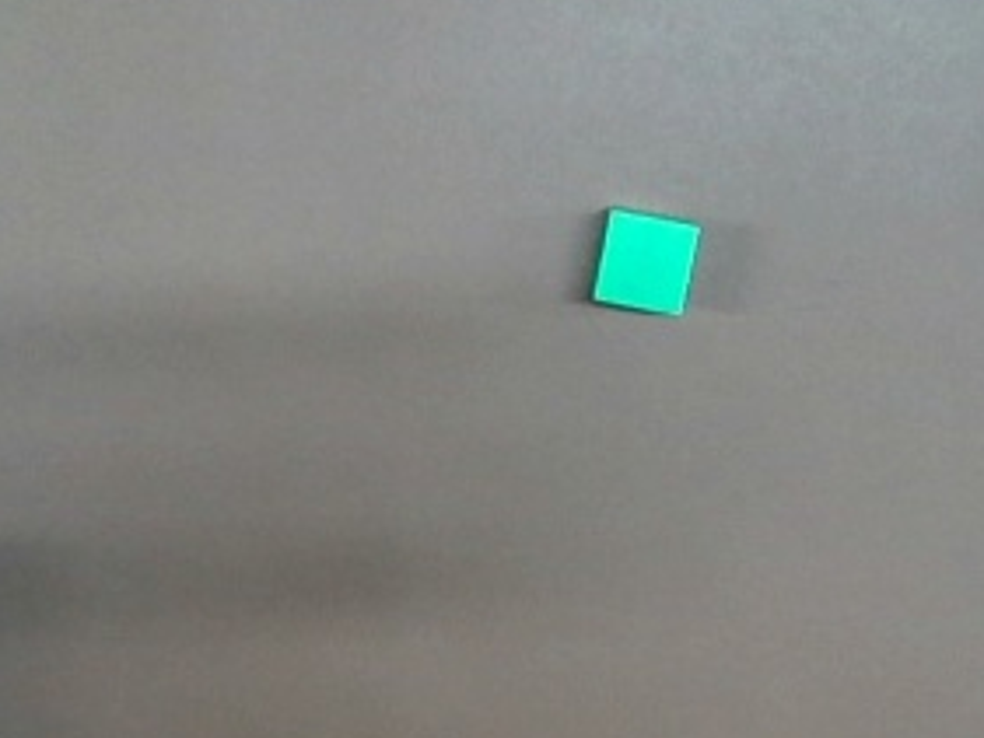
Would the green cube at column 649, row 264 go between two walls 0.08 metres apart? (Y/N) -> Y.
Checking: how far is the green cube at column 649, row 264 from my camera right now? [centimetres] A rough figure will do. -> 52
